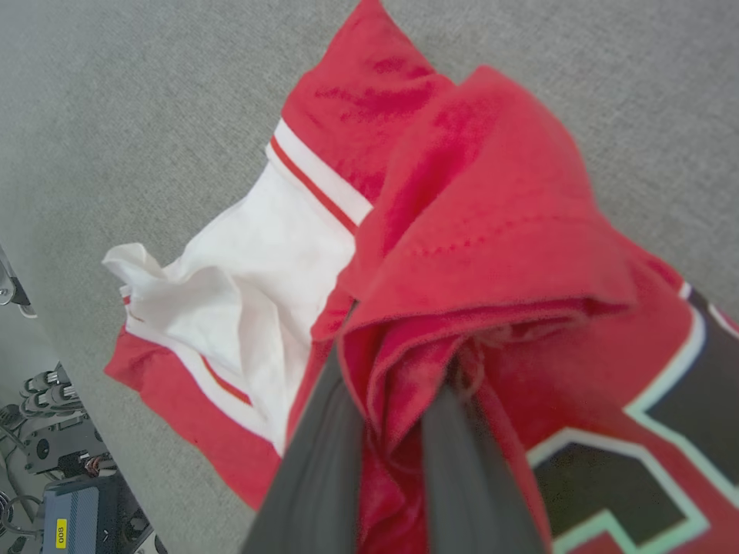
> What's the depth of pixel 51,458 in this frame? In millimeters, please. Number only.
471
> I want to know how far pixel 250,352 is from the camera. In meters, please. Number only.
0.13
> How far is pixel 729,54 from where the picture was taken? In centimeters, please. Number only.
12
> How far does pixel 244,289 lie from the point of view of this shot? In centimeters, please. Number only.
13
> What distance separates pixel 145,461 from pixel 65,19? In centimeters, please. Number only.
29
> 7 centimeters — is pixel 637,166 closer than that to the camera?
No
